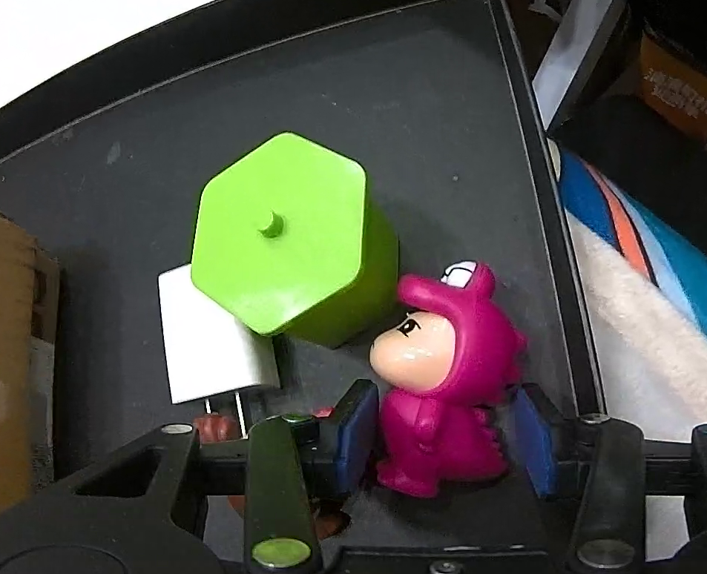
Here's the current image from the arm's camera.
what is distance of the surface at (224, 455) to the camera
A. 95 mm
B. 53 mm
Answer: A
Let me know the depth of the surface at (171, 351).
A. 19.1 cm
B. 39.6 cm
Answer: A
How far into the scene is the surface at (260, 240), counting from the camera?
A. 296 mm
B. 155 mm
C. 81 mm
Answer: B
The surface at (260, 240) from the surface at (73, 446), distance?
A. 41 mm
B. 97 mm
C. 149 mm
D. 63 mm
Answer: C
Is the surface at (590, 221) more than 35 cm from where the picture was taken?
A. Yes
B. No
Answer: B
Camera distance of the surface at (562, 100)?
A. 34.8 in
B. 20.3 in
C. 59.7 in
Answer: B
